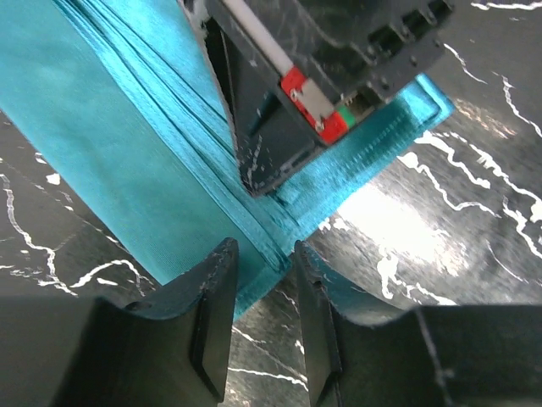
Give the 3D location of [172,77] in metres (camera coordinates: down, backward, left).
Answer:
(-0.066, -0.169, 0.051)

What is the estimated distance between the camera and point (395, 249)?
170 millimetres

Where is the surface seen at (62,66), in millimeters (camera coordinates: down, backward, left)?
(-73, -170, 109)

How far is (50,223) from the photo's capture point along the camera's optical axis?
0.611 feet

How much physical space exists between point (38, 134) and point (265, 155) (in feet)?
0.40

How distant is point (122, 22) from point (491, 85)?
19.0cm

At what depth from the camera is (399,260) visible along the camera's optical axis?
17.1cm

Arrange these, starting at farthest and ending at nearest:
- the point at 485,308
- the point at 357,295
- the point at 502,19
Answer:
1. the point at 502,19
2. the point at 357,295
3. the point at 485,308

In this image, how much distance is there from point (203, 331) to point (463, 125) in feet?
0.52

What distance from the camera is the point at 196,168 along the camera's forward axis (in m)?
0.17

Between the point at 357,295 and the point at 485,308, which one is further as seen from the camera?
the point at 357,295

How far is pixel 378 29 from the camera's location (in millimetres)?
77

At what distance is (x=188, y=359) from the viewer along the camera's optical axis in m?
0.07

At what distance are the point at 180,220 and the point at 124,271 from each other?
53 mm

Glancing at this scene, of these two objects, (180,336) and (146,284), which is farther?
(146,284)

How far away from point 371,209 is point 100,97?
151 mm

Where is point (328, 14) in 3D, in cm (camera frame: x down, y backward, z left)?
(-4.0, -6.8, -1.2)

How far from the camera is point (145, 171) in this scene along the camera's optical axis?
164 millimetres

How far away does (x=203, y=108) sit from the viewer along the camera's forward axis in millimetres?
167

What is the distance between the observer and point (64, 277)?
0.616ft

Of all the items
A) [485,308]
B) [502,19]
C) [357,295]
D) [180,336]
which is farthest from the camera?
[502,19]

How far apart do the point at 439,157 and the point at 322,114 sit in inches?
4.48
